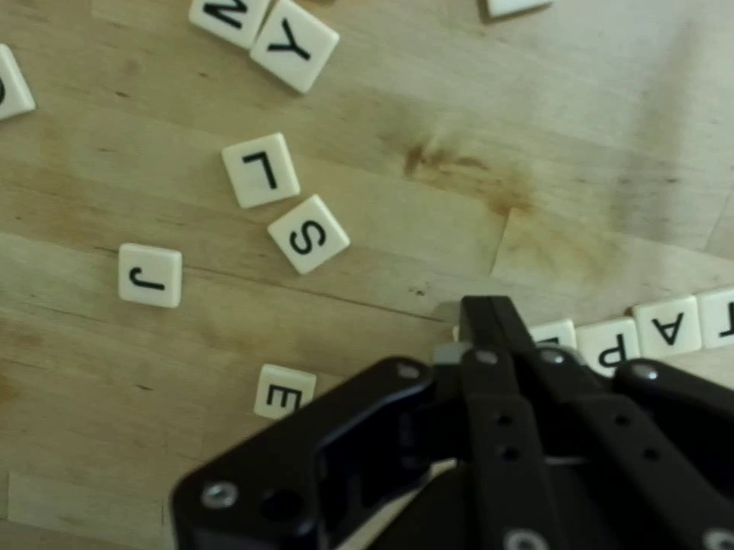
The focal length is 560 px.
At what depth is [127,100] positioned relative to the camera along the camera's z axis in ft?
0.547

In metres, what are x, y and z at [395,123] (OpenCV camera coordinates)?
(0.008, -0.044, 0.164)

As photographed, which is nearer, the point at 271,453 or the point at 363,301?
the point at 271,453

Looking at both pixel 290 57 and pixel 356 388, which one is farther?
pixel 290 57

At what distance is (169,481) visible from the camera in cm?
21.0

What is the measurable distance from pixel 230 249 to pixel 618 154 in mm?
121

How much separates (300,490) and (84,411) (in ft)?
0.480

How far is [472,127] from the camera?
16.3 centimetres

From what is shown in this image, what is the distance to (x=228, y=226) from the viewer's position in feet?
0.580

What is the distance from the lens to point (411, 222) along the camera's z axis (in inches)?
6.80

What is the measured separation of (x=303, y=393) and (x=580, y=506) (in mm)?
118

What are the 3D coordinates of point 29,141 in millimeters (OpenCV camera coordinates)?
(-102, -40, 173)

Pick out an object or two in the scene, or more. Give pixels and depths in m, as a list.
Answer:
- partly hidden block [553, 333]: 0.178 m

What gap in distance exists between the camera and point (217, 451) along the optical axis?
8.04 inches

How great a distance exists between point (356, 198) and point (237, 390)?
0.262 feet

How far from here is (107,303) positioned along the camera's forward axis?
0.618ft

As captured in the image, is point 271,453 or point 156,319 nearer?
point 271,453

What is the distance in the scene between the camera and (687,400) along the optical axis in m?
0.108
